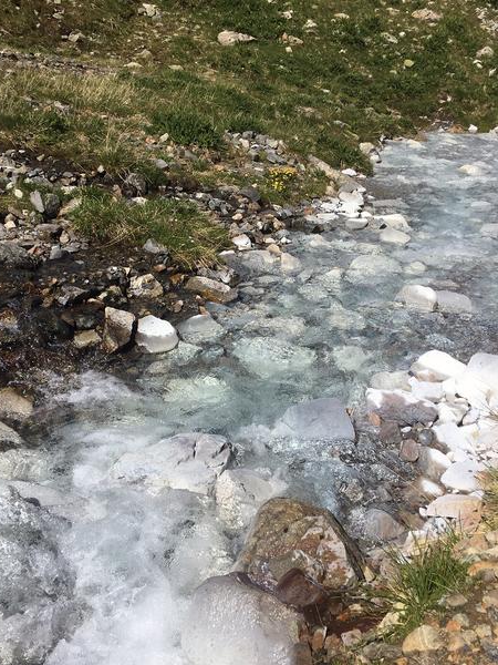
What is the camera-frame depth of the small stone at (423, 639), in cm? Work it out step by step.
Edges: (401, 644), (443, 640)
Real size parallel to the image plane ≈ 23.6 cm
Size in pixels = √((443 - 401)² + (644 - 640)²) = 42 px
Focal length ≈ 650 px
Depth = focal length · real size / size in pixels = 650 · 23.6 / 42 = 365.2 cm
